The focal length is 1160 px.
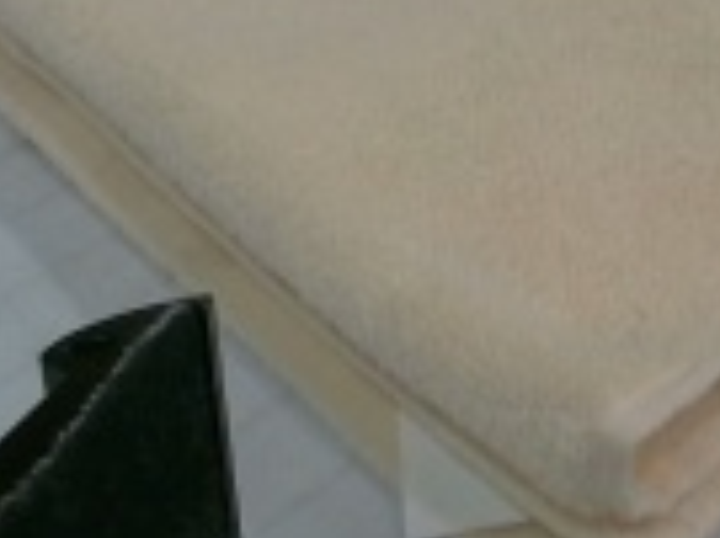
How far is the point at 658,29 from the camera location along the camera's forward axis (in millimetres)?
225

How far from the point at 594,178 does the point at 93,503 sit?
0.134 metres

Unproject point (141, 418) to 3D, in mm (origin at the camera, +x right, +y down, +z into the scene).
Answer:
(-15, 11, 89)

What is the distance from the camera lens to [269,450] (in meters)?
0.197

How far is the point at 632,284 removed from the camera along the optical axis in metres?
0.177

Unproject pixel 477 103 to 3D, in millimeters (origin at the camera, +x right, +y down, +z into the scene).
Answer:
(23, -31, 218)

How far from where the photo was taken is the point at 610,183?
0.645 feet

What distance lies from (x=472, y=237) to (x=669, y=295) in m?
0.034

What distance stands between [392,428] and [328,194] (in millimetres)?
40

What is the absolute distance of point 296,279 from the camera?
0.625 ft

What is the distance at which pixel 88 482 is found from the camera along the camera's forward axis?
8.2cm

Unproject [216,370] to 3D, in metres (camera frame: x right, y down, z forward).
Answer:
(-0.012, 0.009, 0.103)

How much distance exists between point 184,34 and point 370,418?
90 mm

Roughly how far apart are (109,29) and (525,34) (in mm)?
82

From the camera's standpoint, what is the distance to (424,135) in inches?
8.32

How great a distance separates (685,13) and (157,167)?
0.349 ft

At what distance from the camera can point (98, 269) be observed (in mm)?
235

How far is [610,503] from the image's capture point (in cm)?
14.9
